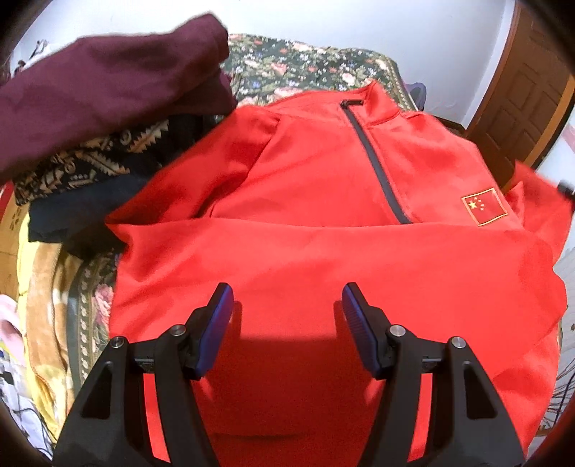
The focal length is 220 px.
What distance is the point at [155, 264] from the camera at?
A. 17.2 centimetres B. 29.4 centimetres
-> A
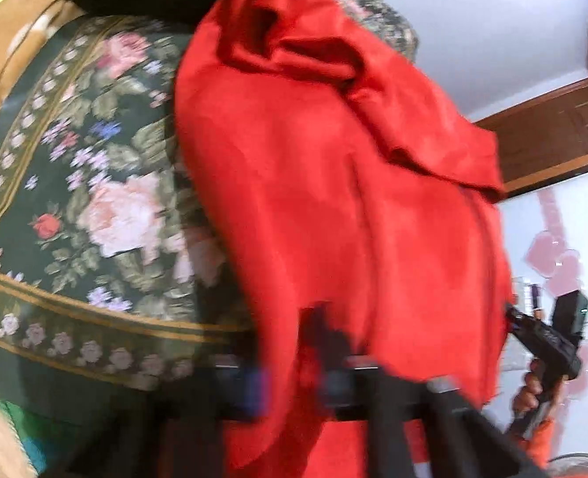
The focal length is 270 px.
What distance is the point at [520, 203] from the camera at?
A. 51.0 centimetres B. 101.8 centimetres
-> B
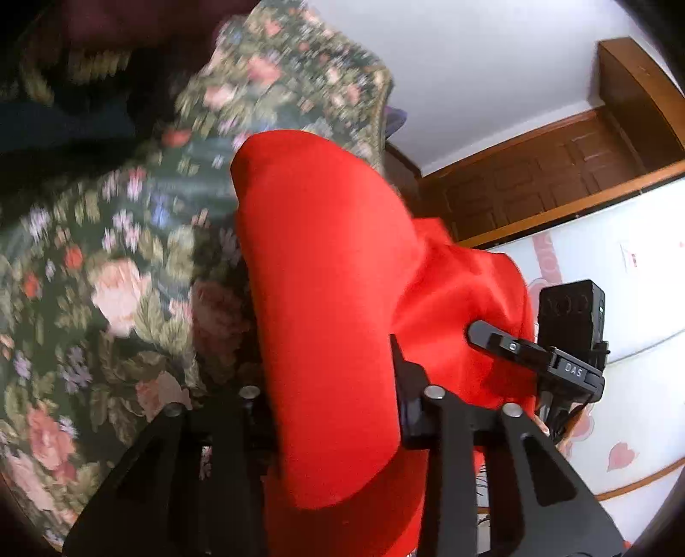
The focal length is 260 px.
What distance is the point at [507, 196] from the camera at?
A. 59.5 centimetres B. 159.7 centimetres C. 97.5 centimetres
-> B
